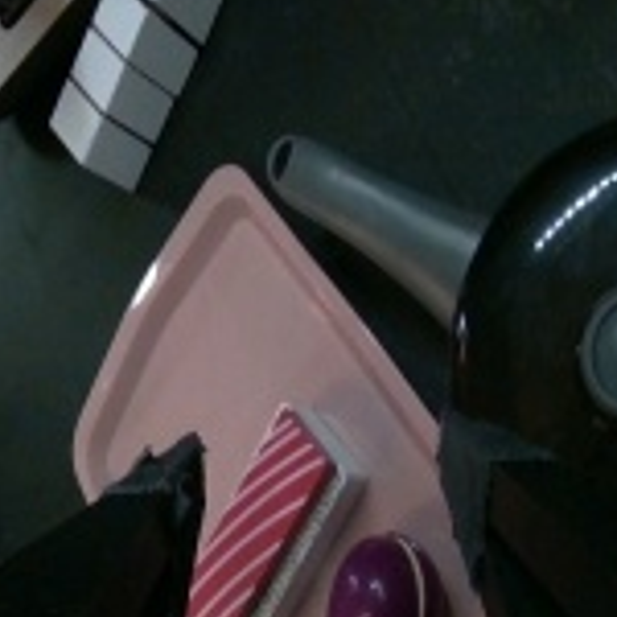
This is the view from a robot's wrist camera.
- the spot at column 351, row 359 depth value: 27.4cm
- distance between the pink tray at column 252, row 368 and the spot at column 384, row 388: 7.0cm
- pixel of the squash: Not in the image
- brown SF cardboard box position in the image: Brown SF cardboard box not visible
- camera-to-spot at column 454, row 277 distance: 22.5cm
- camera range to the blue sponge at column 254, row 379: Blue sponge not visible
